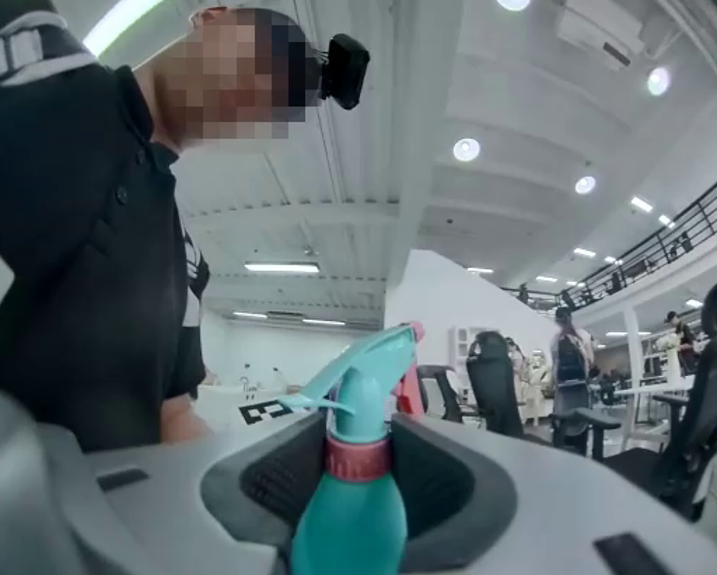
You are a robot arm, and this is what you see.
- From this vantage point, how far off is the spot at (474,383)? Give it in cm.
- approximately 119 cm
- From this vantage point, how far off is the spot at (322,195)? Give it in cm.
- approximately 222 cm
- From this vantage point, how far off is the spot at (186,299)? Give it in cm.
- approximately 23 cm
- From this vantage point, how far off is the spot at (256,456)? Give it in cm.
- approximately 6 cm
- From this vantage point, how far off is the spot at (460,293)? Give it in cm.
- approximately 342 cm
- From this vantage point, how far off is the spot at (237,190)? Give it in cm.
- approximately 219 cm
